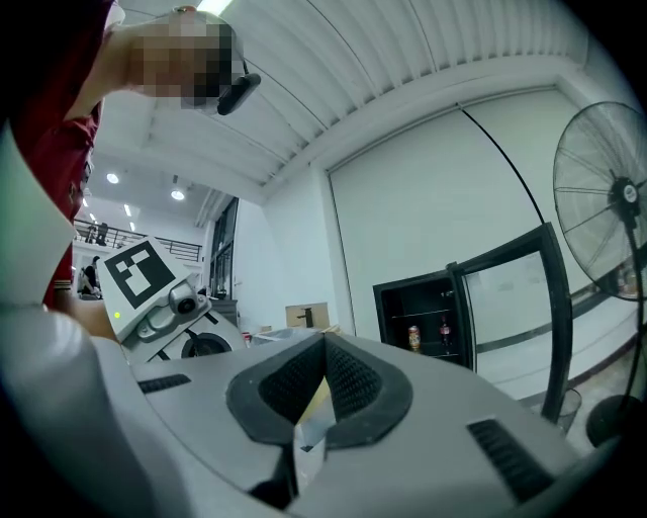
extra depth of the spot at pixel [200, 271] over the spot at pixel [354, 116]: 13.4 feet.
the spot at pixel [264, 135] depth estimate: 5.3 feet.
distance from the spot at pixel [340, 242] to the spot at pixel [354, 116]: 5.1 feet.
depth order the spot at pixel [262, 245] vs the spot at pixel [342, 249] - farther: The spot at pixel [262, 245].
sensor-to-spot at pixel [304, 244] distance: 5.5 feet.
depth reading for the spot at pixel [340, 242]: 5.4 feet.
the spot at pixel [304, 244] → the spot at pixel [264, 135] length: 5.1 feet.
